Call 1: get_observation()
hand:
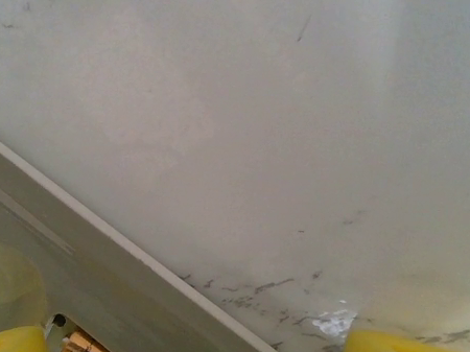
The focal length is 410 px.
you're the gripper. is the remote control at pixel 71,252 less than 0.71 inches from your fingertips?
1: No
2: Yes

1: No

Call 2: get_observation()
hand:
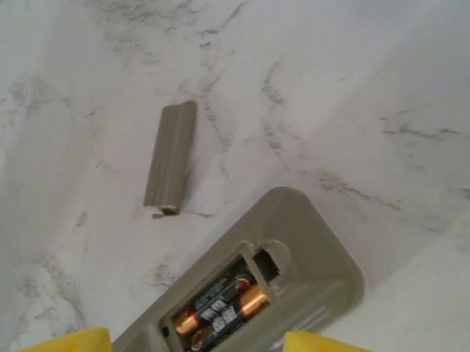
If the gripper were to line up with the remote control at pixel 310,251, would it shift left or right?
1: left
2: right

2: right

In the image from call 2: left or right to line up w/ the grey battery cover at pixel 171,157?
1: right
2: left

2: left

